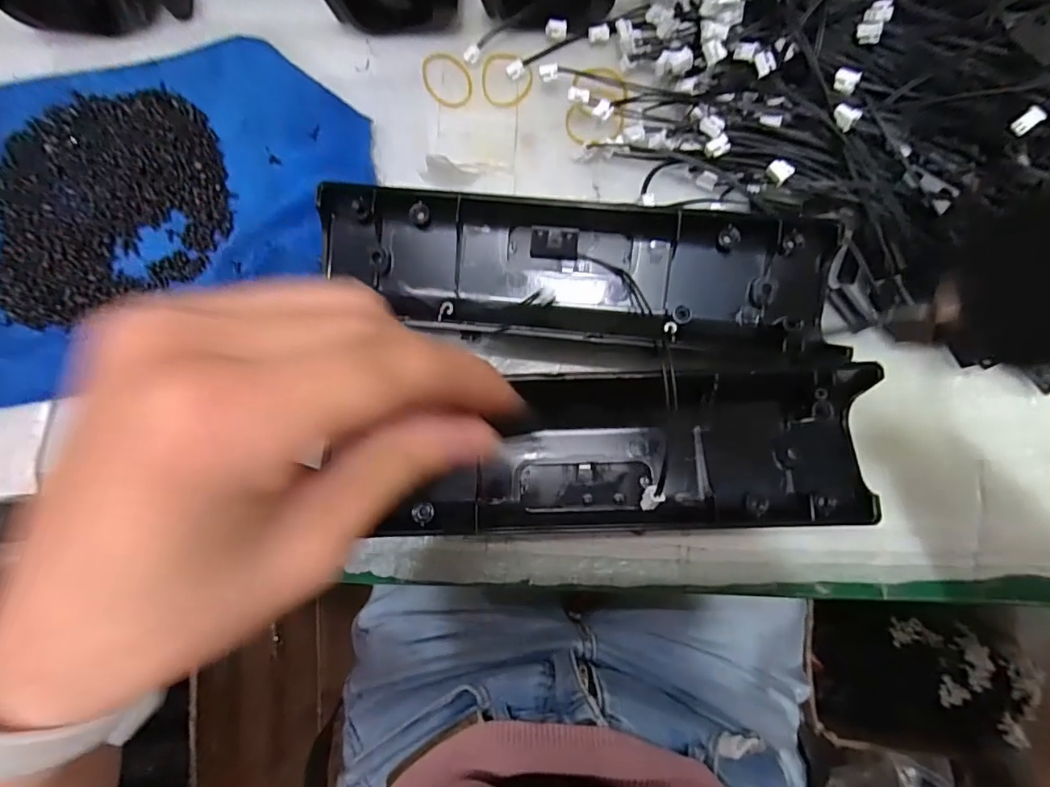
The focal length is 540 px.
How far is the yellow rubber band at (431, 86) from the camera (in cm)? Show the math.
Opposite edges: (446, 52), (446, 108)
Physical size ≈ 3.0 cm
Size in pixels = 108 − 52 = 56 px
Distance from the camera = focal length × physical size ÷ size in pixels = 540 × 3.0 ÷ 56 = 28.9 cm
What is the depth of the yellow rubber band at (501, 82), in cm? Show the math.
Opposite edges: (507, 52), (507, 109)
Physical size ≈ 3.0 cm
Size in pixels = 109 − 52 = 57 px
Distance from the camera = focal length × physical size ÷ size in pixels = 540 × 3.0 ÷ 57 = 28.4 cm
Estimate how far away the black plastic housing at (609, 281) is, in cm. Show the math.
Opposite edges: (324, 251), (824, 288)
Physical size ≈ 23.8 cm
Size in pixels = √((824 − 324)² + (288 − 251)²) = 501 px
Distance from the camera = focal length × physical size ÷ size in pixels = 540 × 23.8 ÷ 501 = 25.7 cm
